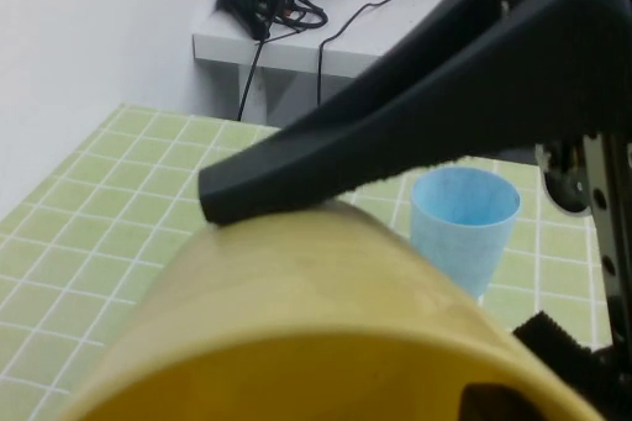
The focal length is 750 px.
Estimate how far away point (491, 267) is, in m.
0.583
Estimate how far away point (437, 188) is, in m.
0.588
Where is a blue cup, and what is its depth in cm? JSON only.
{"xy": [465, 206], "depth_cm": 58.9}
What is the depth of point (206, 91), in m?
1.144
